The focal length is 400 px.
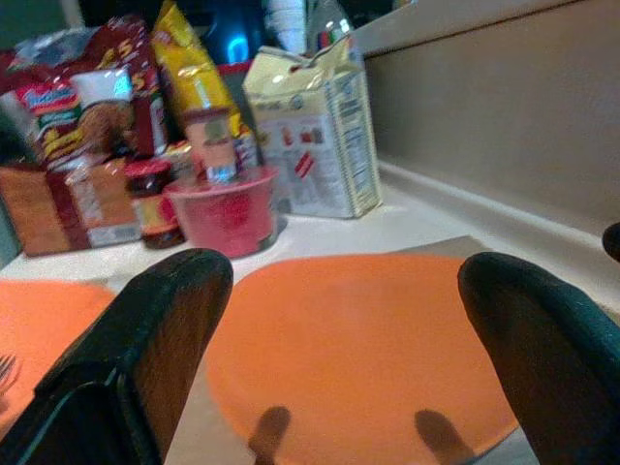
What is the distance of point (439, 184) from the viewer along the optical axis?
48.9 centimetres

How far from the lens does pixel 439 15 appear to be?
36.7 cm

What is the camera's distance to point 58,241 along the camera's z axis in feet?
1.694

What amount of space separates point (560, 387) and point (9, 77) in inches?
23.88

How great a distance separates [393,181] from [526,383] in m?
0.539

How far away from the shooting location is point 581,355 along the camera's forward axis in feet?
0.203

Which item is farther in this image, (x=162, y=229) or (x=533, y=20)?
(x=162, y=229)

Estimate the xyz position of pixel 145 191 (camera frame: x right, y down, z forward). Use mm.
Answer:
(-205, -48, 472)

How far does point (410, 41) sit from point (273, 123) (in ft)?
0.614

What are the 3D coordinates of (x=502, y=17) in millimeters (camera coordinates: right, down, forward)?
(146, -166, 301)

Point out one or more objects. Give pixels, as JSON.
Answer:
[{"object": "plate", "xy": [359, 357]}]

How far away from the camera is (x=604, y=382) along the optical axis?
0.191ft

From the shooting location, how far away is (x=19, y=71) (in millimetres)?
467

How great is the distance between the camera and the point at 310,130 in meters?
0.469

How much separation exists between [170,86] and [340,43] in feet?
0.762

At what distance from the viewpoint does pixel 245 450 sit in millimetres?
193

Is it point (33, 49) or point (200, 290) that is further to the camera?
point (33, 49)
